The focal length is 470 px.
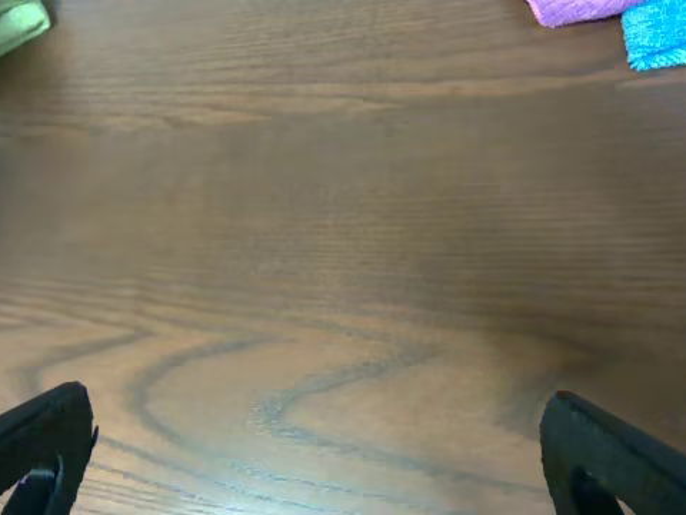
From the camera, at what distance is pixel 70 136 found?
41.7 cm

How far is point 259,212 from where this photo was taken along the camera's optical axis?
13.25 inches

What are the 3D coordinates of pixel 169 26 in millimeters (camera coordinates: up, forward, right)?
(230, 448, -173)

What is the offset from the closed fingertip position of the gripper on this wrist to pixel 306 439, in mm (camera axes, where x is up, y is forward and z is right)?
(-71, 172, -15)

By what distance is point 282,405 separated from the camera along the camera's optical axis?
27.8 cm

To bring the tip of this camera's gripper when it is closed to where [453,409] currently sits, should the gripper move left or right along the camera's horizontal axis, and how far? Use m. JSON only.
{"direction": "right", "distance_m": 0.067}

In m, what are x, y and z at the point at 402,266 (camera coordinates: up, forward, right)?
(-0.006, 0.297, 0.037)

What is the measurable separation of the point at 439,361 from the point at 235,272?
5.85 inches

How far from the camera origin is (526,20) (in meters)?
0.350

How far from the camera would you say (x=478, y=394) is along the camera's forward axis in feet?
0.849

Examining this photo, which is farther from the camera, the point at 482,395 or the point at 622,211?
the point at 622,211

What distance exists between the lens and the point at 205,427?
0.928 feet

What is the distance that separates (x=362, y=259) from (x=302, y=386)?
0.089 metres

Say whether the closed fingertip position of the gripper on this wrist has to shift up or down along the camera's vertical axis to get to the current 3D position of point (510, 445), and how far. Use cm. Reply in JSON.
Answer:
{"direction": "down", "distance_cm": 6.3}

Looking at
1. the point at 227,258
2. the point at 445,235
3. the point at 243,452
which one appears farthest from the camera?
the point at 227,258

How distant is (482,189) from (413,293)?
83 millimetres

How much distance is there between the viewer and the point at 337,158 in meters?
0.340

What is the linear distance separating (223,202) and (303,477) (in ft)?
0.653

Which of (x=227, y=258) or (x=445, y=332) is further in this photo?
(x=227, y=258)

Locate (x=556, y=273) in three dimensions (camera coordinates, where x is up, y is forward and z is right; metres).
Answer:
(-0.009, 0.275, 0.123)

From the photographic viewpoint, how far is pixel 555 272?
275mm

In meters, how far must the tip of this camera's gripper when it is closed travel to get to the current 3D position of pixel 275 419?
0.194

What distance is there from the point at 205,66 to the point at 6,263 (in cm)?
24.3

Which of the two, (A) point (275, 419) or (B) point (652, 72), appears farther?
(B) point (652, 72)

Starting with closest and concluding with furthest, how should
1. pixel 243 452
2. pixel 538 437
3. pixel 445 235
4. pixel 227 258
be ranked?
pixel 538 437, pixel 243 452, pixel 445 235, pixel 227 258

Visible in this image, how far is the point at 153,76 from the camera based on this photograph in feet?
1.388

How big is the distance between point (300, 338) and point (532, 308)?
138mm
